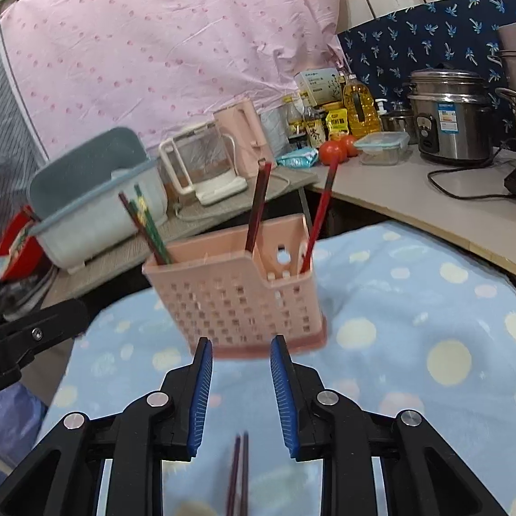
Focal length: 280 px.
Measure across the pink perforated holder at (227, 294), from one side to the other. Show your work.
Physical span ≈ 16.0 cm
Edge pixels: (221, 231), (246, 357)
Apparent span = sqrt((246 - 221)^2 + (357 - 231)^2) = 128 px
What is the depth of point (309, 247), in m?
0.287
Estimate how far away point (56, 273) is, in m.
0.790
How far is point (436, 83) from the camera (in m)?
0.429
